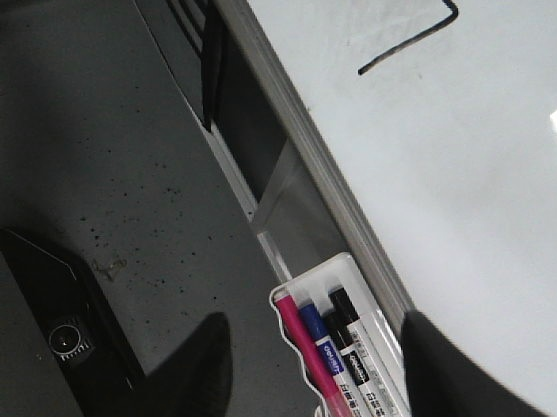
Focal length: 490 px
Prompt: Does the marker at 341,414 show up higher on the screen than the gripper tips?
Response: No

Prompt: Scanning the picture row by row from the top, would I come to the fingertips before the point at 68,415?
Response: Yes

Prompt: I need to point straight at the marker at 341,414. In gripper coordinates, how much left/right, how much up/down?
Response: Right by 0.7 inches, down by 9.2 inches

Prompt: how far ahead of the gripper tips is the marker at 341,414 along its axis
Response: 9.1 inches

